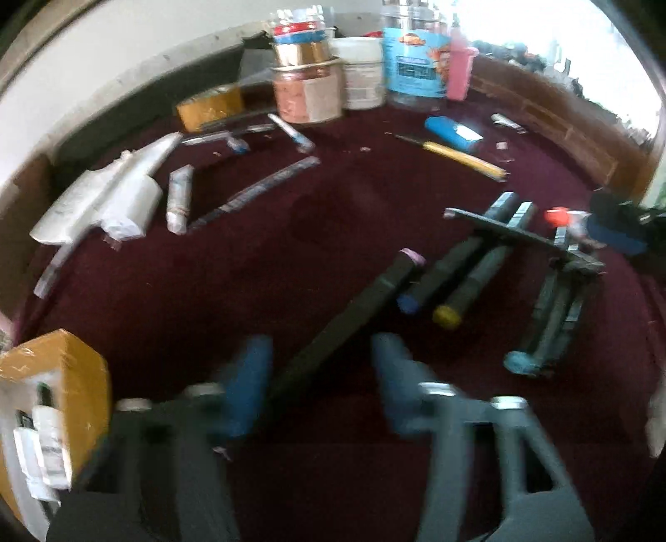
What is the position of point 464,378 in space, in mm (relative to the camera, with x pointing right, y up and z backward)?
(73, -52, -107)

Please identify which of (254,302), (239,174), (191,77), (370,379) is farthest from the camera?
(191,77)

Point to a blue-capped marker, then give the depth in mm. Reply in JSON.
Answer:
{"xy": [437, 275], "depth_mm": 130}

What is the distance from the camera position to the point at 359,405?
10.7cm

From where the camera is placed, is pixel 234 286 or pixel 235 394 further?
pixel 234 286

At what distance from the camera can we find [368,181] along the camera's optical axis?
0.199 m

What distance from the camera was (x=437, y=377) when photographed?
4.32 inches

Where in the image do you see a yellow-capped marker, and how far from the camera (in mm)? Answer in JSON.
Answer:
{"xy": [470, 287], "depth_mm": 122}

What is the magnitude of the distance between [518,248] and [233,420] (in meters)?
0.202

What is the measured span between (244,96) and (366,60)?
24.3cm

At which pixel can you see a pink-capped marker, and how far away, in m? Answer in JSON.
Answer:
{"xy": [354, 317], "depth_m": 0.122}

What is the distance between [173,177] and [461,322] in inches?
11.25

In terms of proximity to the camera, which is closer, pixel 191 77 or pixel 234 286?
pixel 234 286

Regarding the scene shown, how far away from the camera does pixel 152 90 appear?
82.7 centimetres

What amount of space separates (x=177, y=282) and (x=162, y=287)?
0.041ft

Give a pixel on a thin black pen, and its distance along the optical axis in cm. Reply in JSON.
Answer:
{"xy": [520, 233], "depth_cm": 12.9}

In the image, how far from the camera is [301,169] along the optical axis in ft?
0.709

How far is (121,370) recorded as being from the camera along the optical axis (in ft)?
0.399

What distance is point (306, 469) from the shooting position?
0.091 metres

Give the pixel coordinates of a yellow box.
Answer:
[59,399]

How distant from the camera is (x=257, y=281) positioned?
152 mm

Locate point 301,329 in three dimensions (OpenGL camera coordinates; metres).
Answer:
(-0.010, -0.029, -0.132)
